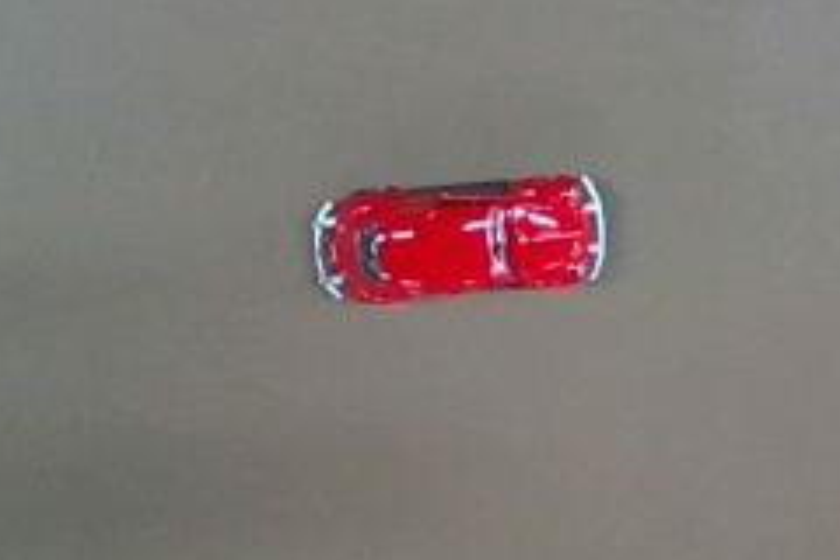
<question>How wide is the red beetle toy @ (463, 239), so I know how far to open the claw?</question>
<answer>I'd estimate 4 cm.</answer>
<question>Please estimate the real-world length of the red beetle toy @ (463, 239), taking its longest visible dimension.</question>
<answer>Around 12 cm, longest side.</answer>
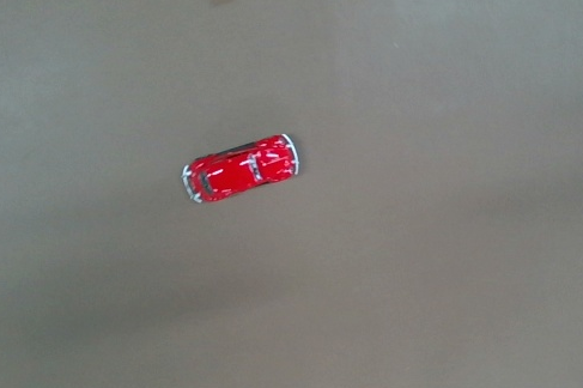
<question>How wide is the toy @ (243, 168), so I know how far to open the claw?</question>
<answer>I'd estimate 4 cm.</answer>
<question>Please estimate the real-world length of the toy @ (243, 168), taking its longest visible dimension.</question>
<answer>Around 12 cm, longest side.</answer>
